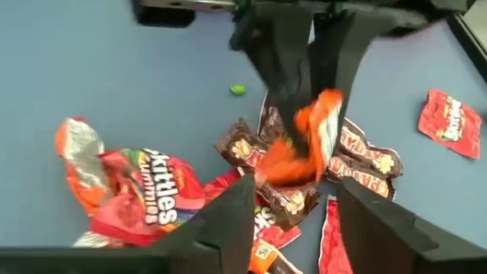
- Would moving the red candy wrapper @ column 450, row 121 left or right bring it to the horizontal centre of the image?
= left
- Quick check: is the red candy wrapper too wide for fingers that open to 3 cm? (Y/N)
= Y
